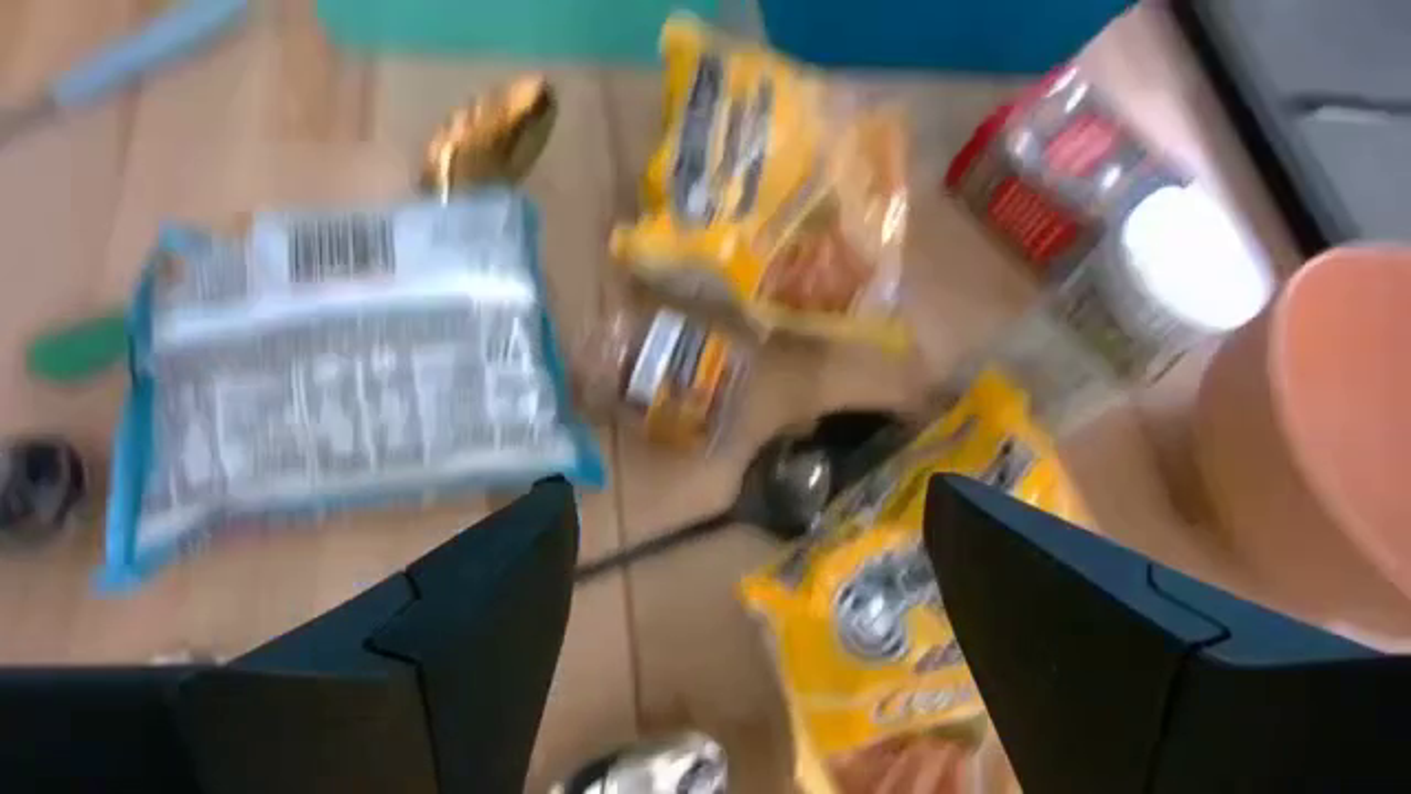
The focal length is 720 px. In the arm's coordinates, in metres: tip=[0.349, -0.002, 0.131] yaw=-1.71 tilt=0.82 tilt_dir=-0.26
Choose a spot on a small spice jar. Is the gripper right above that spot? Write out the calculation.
Small spice jar: at (664, 362)
Going straight down, the gripper lands at: (676, 638)
Gap right in the image ~ -0.009 m
Gap up in the image ~ 0.080 m
Image right, in the arm's axes = (cos(yaw), sin(yaw)) = (cos(-1.71), sin(-1.71)) = (-0.139, -0.990)
Image up, in the arm's axes = (-sin(yaw), cos(yaw)) = (0.990, -0.139)
Move = gap right * image right + gap up * image up = -0.009 * (-0.139, -0.990) + 0.080 * (0.990, -0.139) = (0.080, -0.002) m
New position = tip + move = (0.349, -0.002) + (0.080, -0.002) = (0.429, -0.004) m
Distance to move = sqrt(0.080**2 + (-0.002)**2) = 0.080 m
Lined up (within 0.02 m)? 0.080 >= 0.02, so no
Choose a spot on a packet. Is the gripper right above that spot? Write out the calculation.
Packet: at (766, 232)
Going straight down, the gripper lands at: (676, 638)
Gap right in the image ~ 0.025 m
Gap up in the image ~ 0.136 m
Image right, in the arm's axes = (cos(yaw), sin(yaw)) = (cos(-1.71), sin(-1.71)) = (-0.139, -0.990)
Image up, in the arm's axes = (-sin(yaw), cos(yaw)) = (0.990, -0.139)
Move = gap right * image right + gap up * image up = 0.025 * (-0.139, -0.990) + 0.136 * (0.990, -0.139) = (0.131, -0.044) m
New position = tip + move = (0.349, -0.002) + (0.131, -0.044) = (0.480, -0.046) m
Distance to move = sqrt(0.131**2 + (-0.044)**2) = 0.138 m
Lined up (within 0.02 m)? 0.138 >= 0.02, so no
